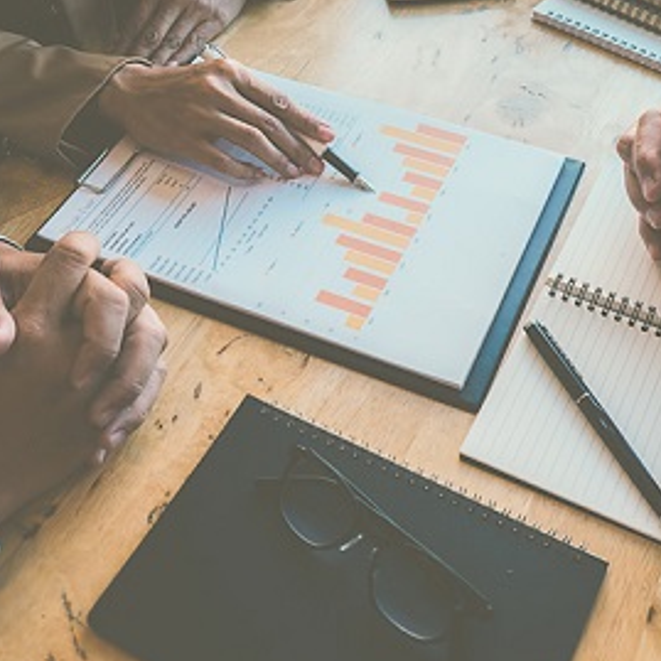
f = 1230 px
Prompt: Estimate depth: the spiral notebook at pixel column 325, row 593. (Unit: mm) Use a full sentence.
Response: Relative to the camera, the spiral notebook at pixel column 325, row 593 sits at a depth of 578 mm.

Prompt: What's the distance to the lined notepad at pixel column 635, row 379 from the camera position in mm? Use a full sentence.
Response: The lined notepad at pixel column 635, row 379 is at a depth of 653 mm.

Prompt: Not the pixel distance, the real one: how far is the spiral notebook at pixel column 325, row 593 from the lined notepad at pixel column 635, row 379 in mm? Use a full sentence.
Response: The distance separating the spiral notebook at pixel column 325, row 593 and the lined notepad at pixel column 635, row 379 is roughly 202 mm.

